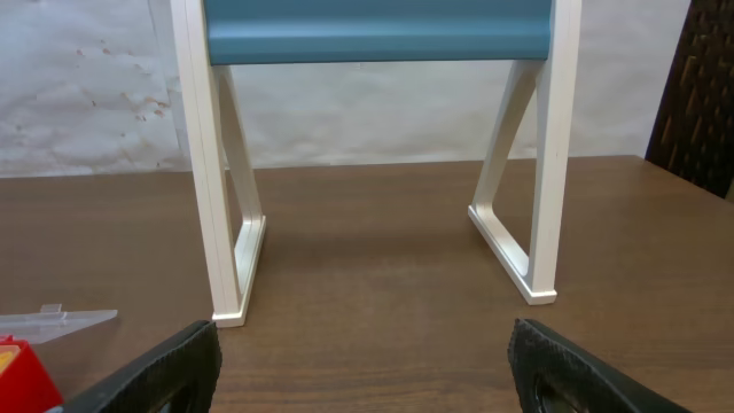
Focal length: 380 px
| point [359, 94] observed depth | 0.592 m |
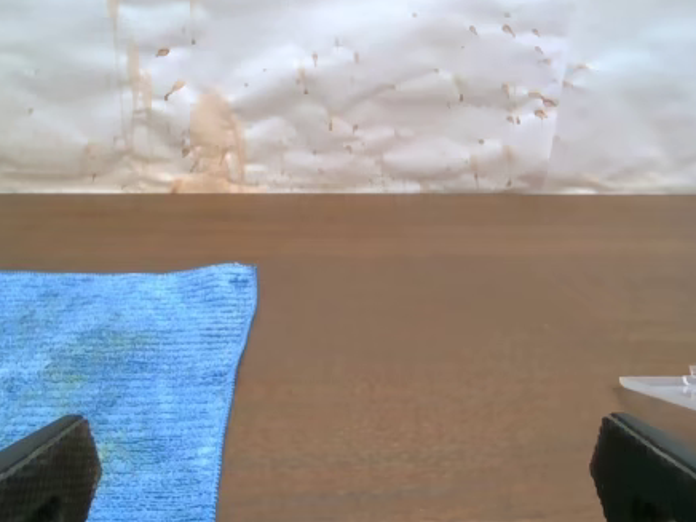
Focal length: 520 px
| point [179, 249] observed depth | 0.498 m |
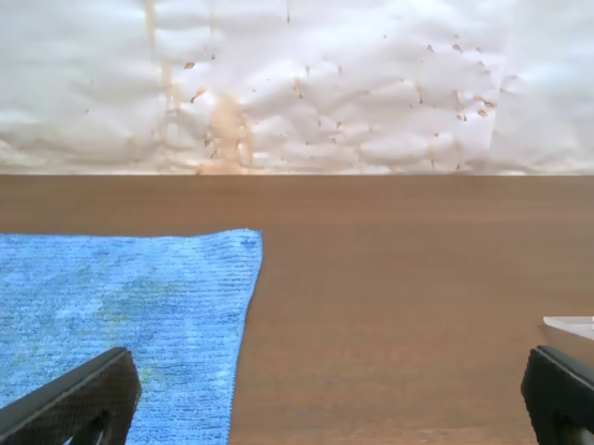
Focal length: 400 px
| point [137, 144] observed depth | 0.618 m |
